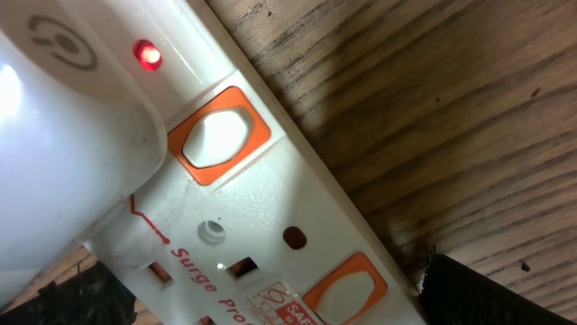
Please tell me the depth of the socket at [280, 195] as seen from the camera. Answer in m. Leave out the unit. 0.074
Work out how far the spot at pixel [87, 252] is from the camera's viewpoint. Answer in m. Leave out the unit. 0.116
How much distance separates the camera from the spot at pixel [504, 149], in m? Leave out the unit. 0.086
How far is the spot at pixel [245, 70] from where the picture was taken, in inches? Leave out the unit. 2.9
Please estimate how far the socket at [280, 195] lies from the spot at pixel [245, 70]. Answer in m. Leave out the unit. 0.033
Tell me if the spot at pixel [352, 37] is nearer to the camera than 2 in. no
